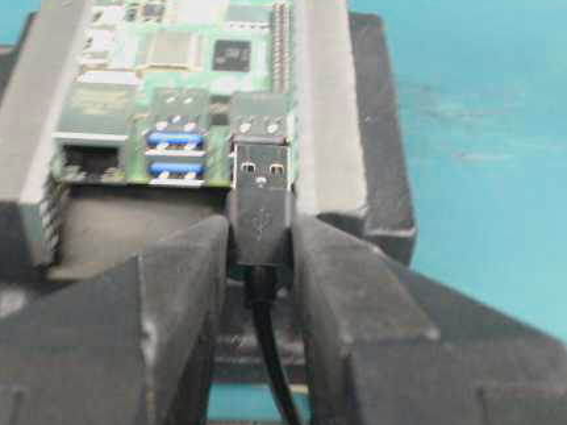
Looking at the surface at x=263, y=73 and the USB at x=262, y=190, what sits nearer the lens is the USB at x=262, y=190.
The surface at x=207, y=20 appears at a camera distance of 25.0 centimetres.
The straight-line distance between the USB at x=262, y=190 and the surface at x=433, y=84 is 18.4 centimetres.
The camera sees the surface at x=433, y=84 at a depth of 33.2 centimetres.
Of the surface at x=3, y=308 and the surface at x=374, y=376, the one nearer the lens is the surface at x=374, y=376.
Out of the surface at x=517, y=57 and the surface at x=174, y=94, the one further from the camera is the surface at x=517, y=57.
